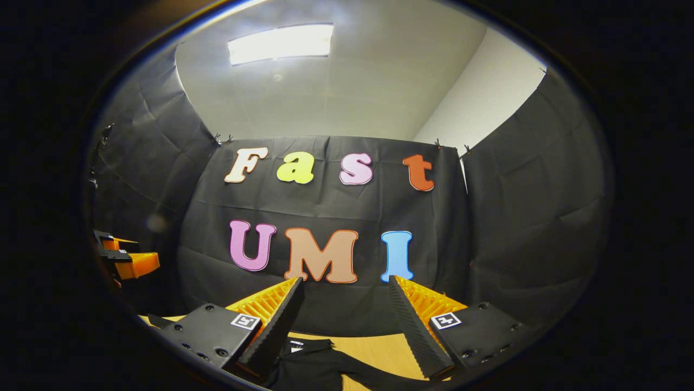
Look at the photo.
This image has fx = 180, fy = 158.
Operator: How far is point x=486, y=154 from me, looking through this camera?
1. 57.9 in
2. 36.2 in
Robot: 2. 36.2 in
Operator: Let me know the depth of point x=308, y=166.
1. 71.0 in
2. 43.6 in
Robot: 2. 43.6 in
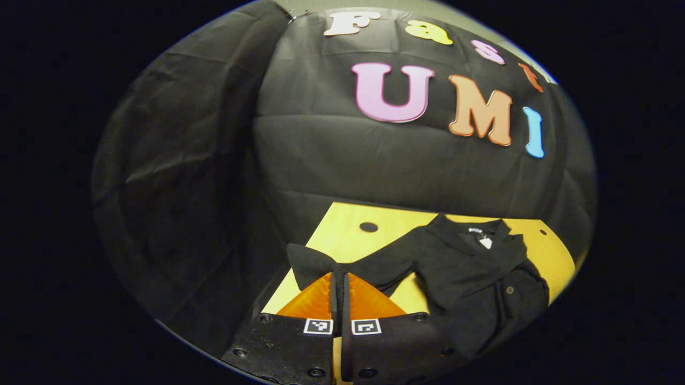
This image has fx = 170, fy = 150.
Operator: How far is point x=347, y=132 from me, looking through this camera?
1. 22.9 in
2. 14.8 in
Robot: 1. 22.9 in
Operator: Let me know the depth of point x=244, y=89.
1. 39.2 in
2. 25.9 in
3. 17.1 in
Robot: 3. 17.1 in
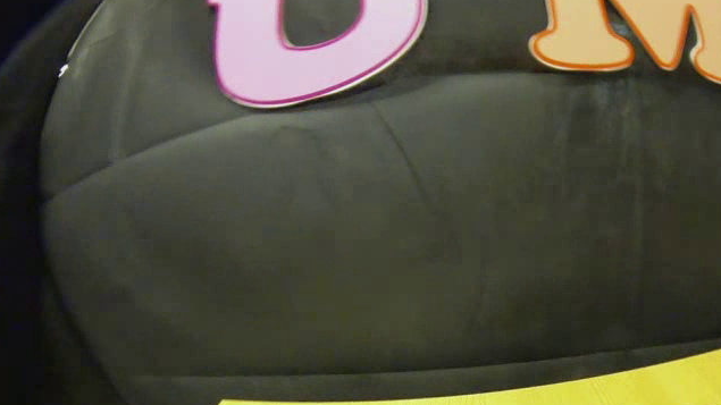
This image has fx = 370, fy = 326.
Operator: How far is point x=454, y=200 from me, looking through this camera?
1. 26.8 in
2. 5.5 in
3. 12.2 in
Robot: 3. 12.2 in
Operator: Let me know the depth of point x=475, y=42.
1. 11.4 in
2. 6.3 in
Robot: 1. 11.4 in
